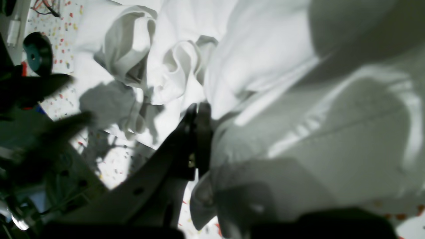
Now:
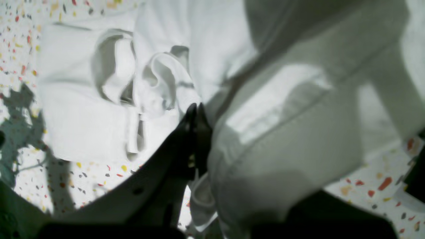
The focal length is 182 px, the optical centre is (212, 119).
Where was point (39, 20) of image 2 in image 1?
out of view
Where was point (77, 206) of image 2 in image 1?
hidden
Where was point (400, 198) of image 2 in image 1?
out of view
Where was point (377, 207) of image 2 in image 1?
out of view
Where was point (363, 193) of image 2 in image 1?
out of view
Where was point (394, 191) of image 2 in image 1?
out of view
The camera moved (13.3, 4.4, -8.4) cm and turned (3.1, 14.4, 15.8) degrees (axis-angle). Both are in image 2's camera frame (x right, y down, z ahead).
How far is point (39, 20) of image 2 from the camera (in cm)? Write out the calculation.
In image 1: out of view, so can't triangulate
Depth by eye ≈ 30.8 cm
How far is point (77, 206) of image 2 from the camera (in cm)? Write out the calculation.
In image 1: hidden, so can't triangulate
Depth by eye ≈ 38.0 cm
